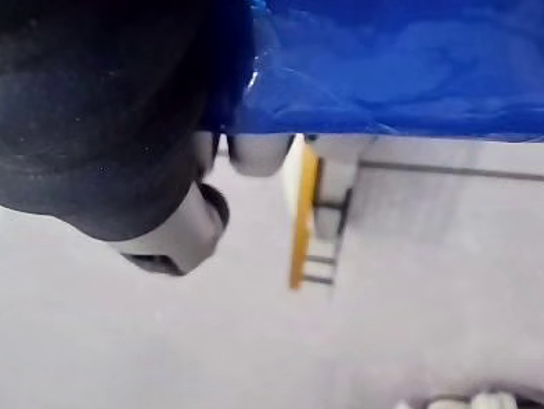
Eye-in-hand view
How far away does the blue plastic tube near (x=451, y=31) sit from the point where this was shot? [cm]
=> About 6.7 centimeters
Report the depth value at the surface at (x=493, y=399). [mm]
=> About 686 millimeters
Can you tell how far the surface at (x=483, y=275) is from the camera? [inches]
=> About 23.6 inches
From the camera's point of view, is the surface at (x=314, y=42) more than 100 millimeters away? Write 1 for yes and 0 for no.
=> 0
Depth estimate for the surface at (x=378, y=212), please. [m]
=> About 0.558 meters
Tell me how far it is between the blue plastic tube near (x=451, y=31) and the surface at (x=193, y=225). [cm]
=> About 6.4 centimeters
